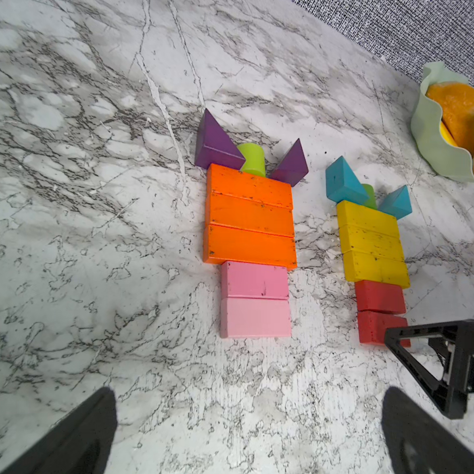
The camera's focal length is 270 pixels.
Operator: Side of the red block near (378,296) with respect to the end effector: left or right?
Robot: Right
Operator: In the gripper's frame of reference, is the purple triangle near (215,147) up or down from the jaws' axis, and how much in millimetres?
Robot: 54 millimetres up
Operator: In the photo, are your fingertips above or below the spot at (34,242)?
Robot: Below
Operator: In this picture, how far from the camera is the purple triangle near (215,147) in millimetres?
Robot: 239 millimetres
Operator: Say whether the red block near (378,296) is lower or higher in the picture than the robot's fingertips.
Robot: Higher
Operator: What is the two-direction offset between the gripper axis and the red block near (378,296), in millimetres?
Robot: 145 millimetres to the right, 87 millimetres down
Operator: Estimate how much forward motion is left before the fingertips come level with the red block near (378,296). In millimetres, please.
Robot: 173 millimetres
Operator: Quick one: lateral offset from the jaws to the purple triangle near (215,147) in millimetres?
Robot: 25 millimetres to the left
